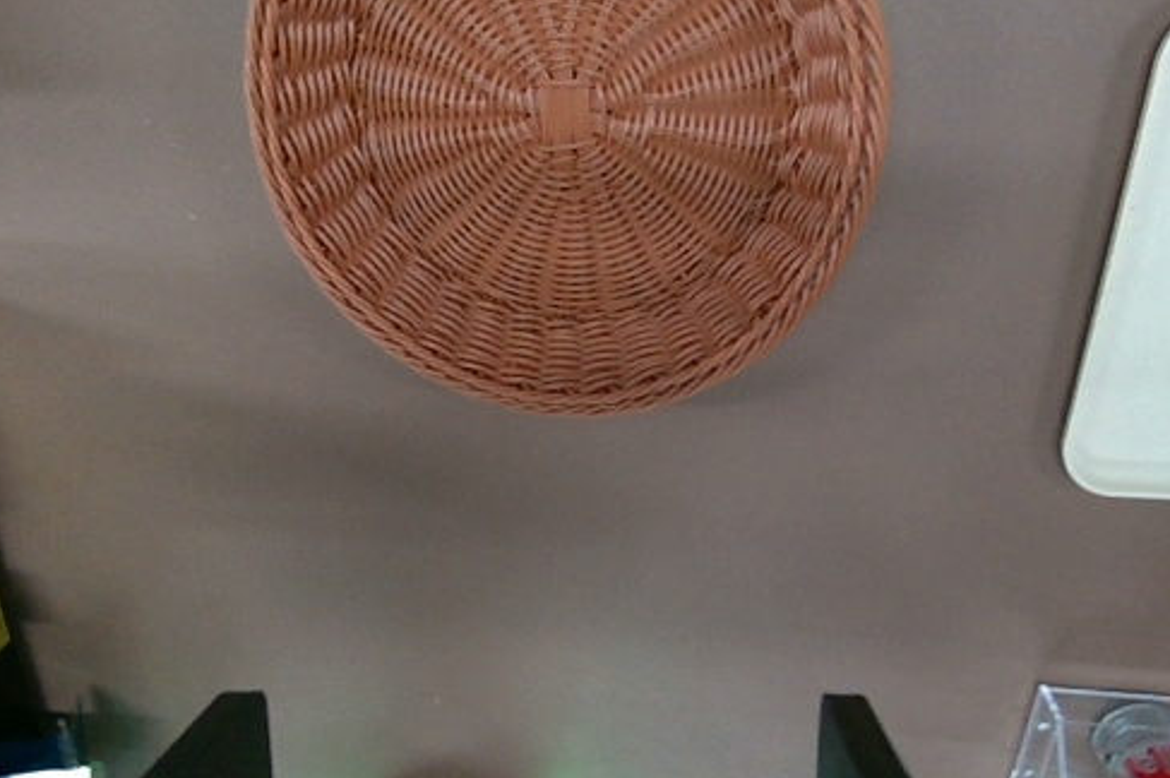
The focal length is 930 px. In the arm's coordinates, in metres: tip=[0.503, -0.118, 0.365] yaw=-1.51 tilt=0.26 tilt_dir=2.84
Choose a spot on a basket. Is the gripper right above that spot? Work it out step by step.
Basket: at (570, 109)
Where the gripper would land: (656, 239)
Gap right in the picture: about -0.042 m
Gap up in the picture: about 0.066 m
Picture right, in the arm's axes = (cos(yaw), sin(yaw)) = (cos(-1.51), sin(-1.51)) = (0.061, -0.998)
Picture up, in the arm's axes = (-sin(yaw), cos(yaw)) = (0.998, 0.061)
Move = gap right * picture right + gap up * picture up = -0.042 * (0.061, -0.998) + 0.066 * (0.998, 0.061) = (0.063, 0.046) m
Goal = tip + move = (0.503, -0.118) + (0.063, 0.046) = (0.566, -0.072) m
Distance to move = sqrt(0.063^2 + 0.046^2) = 0.078 m
Lined up (within 0.02 m)? 0.078 >= 0.02, so no
